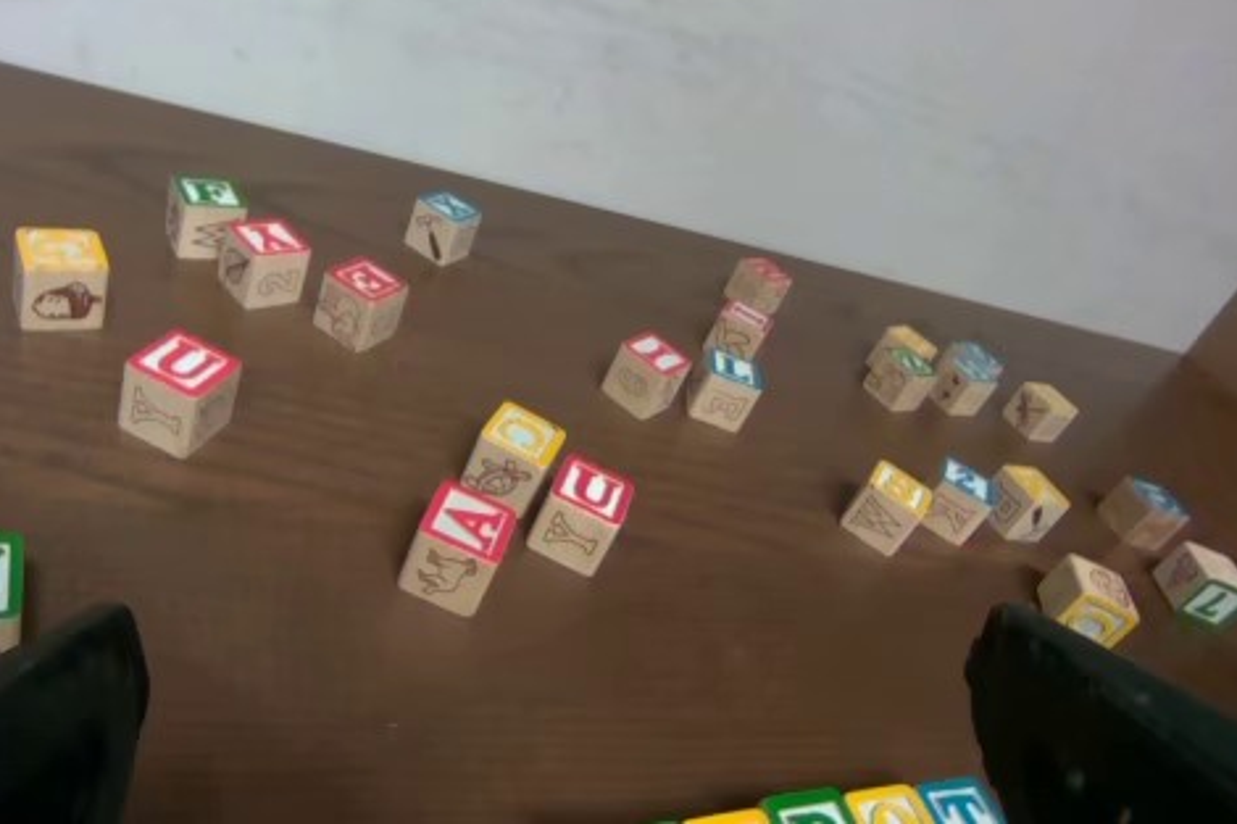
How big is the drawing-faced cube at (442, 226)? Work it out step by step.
Actual span: about 4.1 cm
Opposite edges: (430, 259), (454, 194)
Span in pixels = sqrt((454 - 430)^2 + (259 - 194)^2) = 69 px
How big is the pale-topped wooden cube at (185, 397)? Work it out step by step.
Actual span: about 4.2 cm
Opposite edges: (125, 367), (228, 419)
Span in pixels = sqrt((228 - 125)^2 + (419 - 367)^2) = 115 px
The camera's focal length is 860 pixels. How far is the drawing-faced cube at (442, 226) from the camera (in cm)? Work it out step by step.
Depth = focal length * actual span / span in pixels = 860 * 4.1 / 69 = 51.1 cm
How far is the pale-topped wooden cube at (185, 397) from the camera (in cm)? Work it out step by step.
Depth = focal length * actual span / span in pixels = 860 * 4.2 / 115 = 31.4 cm
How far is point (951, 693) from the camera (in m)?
0.363
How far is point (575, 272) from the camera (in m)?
0.561
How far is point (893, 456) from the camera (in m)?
0.515
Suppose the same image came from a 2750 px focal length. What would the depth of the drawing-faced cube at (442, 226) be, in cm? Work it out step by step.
Depth = focal length * actual span / span in pixels = 2750 * 4.1 / 69 = 163.4 cm
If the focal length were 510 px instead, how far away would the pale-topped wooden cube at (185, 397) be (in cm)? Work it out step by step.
Depth = focal length * actual span / span in pixels = 510 * 4.2 / 115 = 18.6 cm
